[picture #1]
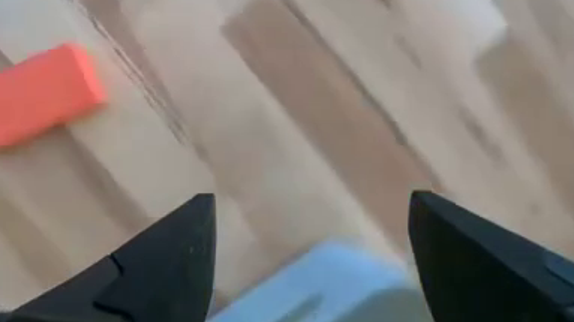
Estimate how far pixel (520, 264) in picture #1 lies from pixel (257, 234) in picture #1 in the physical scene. about 7.7 inches
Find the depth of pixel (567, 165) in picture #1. about 11.7 inches
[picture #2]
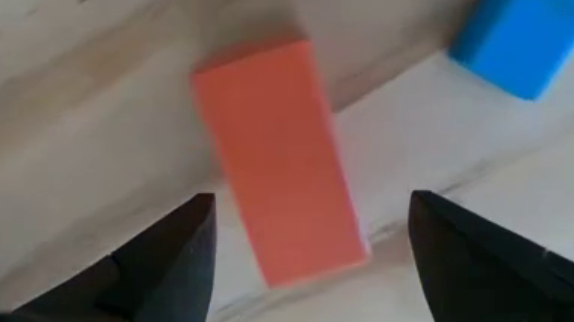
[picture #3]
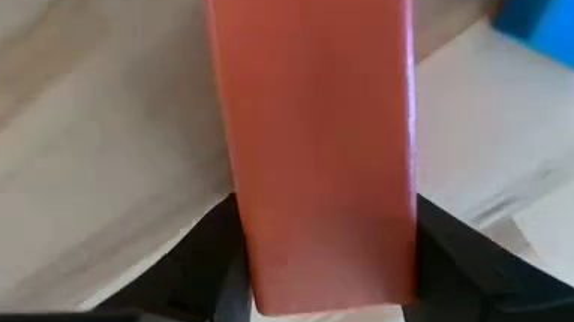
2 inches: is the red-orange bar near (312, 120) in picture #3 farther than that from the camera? yes
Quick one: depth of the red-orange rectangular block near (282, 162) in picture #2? about 4.7 inches
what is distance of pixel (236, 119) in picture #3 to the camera about 3.0 inches
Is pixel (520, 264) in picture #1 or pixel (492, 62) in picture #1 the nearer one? pixel (520, 264) in picture #1
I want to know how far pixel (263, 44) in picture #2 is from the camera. about 5.0 inches
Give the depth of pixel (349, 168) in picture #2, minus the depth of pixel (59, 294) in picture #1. 3.5 inches
